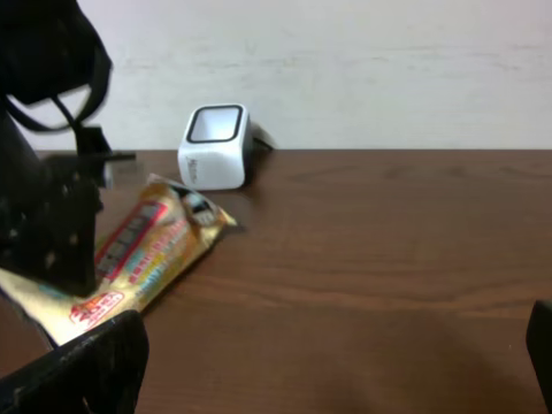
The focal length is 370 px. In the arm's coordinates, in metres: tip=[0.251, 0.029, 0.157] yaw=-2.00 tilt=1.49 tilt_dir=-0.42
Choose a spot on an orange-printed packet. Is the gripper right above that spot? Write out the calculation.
Orange-printed packet: at (168, 230)
Where the gripper would land: below the picture
Offset right in the picture ≈ -0.166 m
Offset up in the picture ≈ 0.235 m
Picture right, in the arm's axes = (cos(yaw), sin(yaw)) = (cos(-2.00), sin(-2.00)) = (-0.416, -0.909)
Picture up, in the arm's axes = (-sin(yaw), cos(yaw)) = (0.909, -0.416)
Move = offset right × picture right + offset up × picture up = -0.166 × (-0.416, -0.909) + 0.235 × (0.909, -0.416) = (0.283, 0.053) m
New position = tip + move = (0.251, 0.029) + (0.283, 0.053) = (0.534, 0.082) m
Length of the move = √(0.283² + 0.053²) = 0.288 m
Lined up (within 0.02 m)? 0.288 ≥ 0.02, so no
